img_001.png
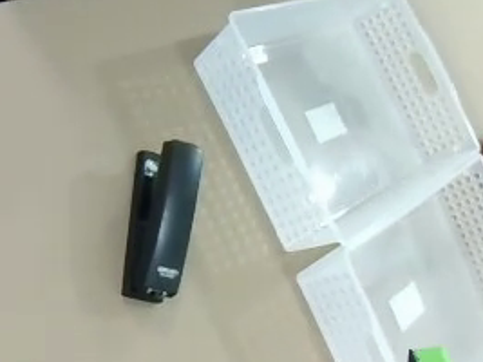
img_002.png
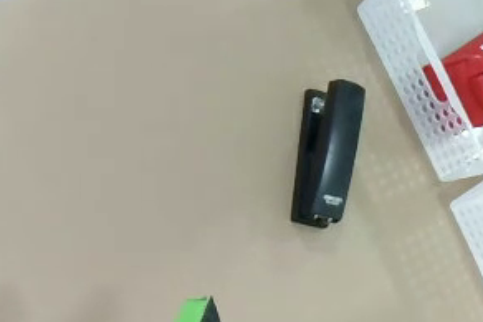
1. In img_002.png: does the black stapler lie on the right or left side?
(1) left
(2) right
(2)
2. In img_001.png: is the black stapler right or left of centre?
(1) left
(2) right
(1)
